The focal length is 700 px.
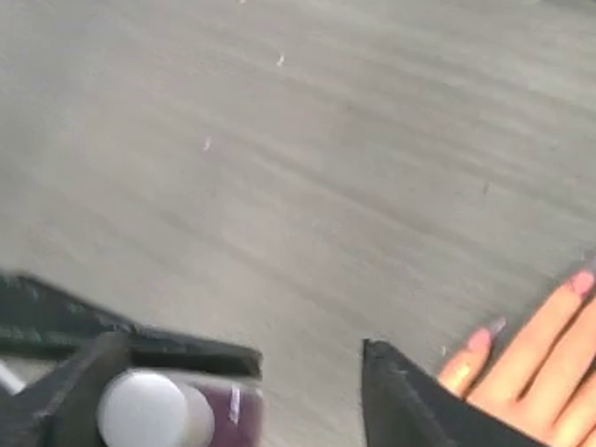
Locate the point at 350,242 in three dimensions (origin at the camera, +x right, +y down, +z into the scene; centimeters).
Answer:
(3.0, 1.1, 41.2)

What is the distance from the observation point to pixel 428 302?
0.39 metres

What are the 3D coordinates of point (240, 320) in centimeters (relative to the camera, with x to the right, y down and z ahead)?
(-3.6, 6.1, 43.1)

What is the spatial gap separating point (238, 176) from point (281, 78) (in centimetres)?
6.7

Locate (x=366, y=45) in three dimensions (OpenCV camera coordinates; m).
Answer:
(0.041, -0.107, 0.430)

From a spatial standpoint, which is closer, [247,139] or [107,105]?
[247,139]

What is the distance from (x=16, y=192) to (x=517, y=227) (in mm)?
365

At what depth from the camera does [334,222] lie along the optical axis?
0.42m

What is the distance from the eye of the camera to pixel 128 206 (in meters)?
0.48

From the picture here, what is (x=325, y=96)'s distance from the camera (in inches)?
17.11

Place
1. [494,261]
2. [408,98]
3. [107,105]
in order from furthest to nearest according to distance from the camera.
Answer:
[107,105] > [408,98] > [494,261]

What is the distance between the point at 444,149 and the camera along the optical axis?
1.310 feet

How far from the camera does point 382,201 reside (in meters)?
0.41

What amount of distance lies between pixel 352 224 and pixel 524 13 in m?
0.15

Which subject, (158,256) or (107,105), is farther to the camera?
(107,105)

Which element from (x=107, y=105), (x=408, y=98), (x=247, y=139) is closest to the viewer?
(x=408, y=98)

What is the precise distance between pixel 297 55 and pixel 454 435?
1.250 ft

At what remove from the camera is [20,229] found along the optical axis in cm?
51.7

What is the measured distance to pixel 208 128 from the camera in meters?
0.47

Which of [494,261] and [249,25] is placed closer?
[494,261]

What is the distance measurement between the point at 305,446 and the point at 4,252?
0.922 ft

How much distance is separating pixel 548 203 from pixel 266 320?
6.83 inches

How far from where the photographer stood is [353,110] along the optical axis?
1.395 ft
